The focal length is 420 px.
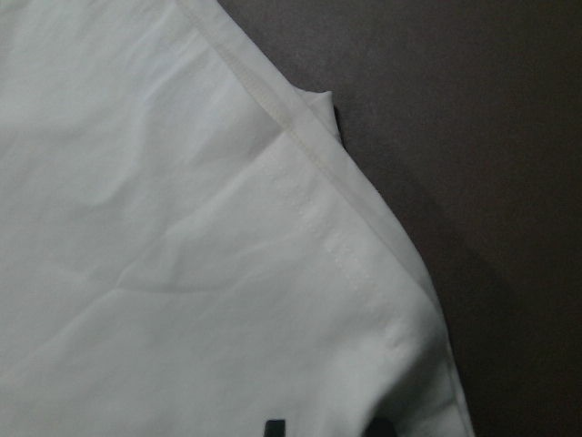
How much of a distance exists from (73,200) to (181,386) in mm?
117

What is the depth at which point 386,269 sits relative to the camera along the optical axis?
0.171 meters

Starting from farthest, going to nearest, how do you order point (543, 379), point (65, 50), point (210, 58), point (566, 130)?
point (65, 50)
point (210, 58)
point (566, 130)
point (543, 379)

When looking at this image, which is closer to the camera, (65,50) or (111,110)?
(111,110)

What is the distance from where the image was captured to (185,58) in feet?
0.763

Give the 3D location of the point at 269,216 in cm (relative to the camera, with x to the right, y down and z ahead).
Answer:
(-1.0, 0.0, 19.2)

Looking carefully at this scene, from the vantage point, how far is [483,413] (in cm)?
15.0

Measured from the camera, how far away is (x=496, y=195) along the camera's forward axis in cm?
16.9

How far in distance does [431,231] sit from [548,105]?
2.82 inches

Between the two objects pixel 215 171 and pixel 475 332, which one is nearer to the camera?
pixel 475 332

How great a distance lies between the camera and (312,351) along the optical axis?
0.171m

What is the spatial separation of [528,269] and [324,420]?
0.096m

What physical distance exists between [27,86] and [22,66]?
0.80 inches

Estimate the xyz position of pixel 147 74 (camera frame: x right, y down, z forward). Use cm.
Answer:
(-8.2, -8.1, 23.7)

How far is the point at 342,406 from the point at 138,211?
13.3cm

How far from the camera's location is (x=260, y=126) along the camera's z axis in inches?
8.11

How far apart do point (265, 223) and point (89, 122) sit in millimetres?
127

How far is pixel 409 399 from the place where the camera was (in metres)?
0.155

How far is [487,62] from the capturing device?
0.186 metres

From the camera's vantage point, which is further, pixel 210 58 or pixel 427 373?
pixel 210 58

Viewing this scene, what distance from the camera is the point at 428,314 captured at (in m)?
0.161

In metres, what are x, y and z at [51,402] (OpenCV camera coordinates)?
(-0.112, 0.086, 0.195)

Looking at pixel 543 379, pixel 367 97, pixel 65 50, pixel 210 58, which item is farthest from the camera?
pixel 65 50
